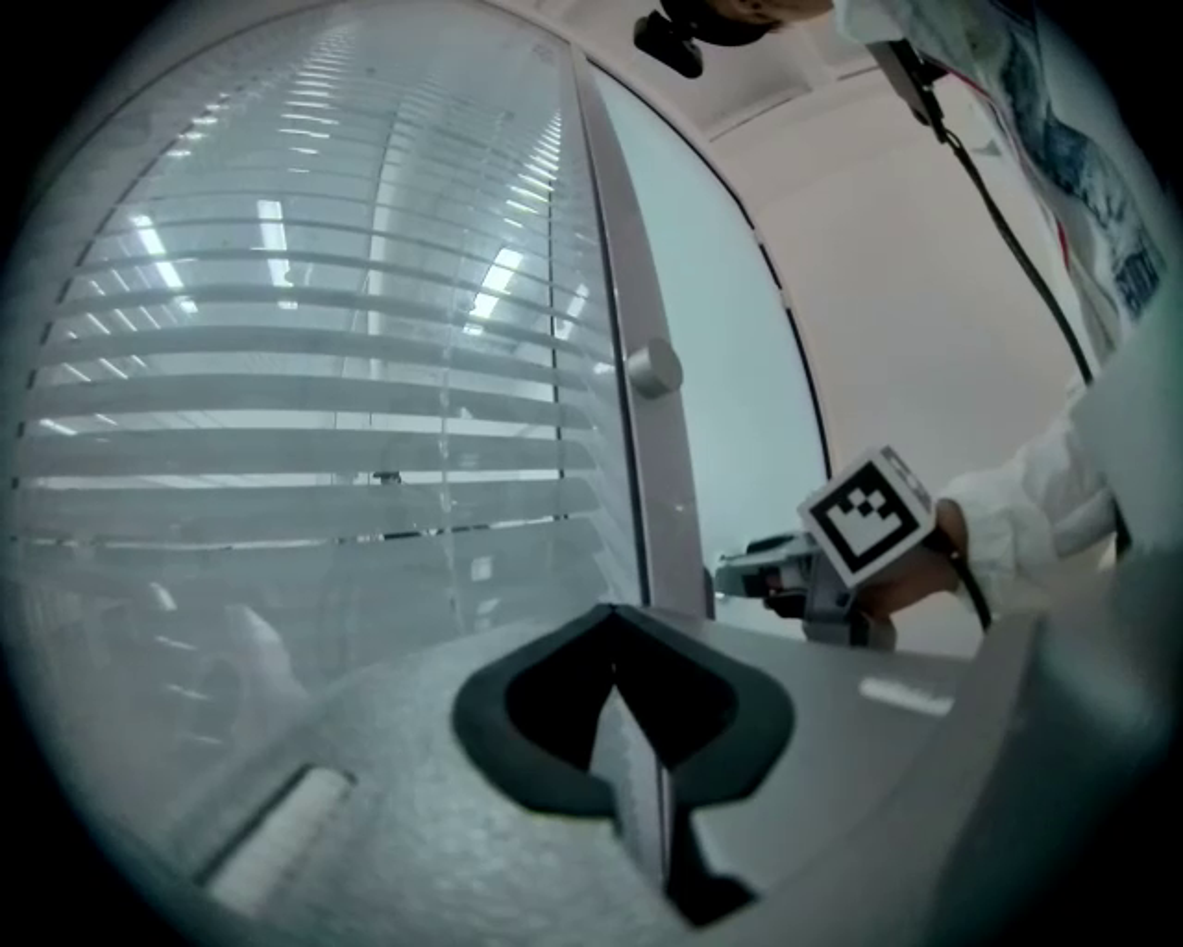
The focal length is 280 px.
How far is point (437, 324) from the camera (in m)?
0.113
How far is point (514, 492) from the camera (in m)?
0.120
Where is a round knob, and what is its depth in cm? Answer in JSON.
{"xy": [649, 370], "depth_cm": 13.9}
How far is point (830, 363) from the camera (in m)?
0.848
